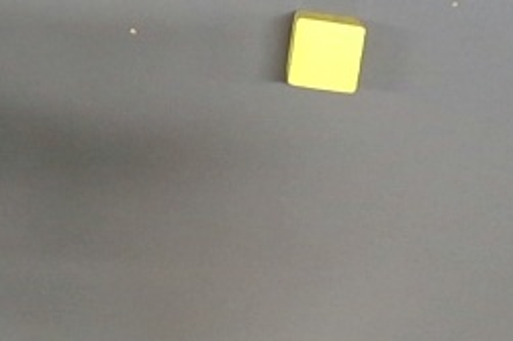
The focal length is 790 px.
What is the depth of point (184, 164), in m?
0.64
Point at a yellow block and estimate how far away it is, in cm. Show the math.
Location: (323, 60)
Edge pixels: (320, 88), (331, 15)
Size in pixels = sqrt((331 - 320)^2 + (88 - 15)^2) = 74 px
Actual size: about 5.3 cm
Depth = focal length * actual size / size in pixels = 790 * 5.3 / 74 = 56.6 cm
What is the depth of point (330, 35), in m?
0.57
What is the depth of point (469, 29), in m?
0.61
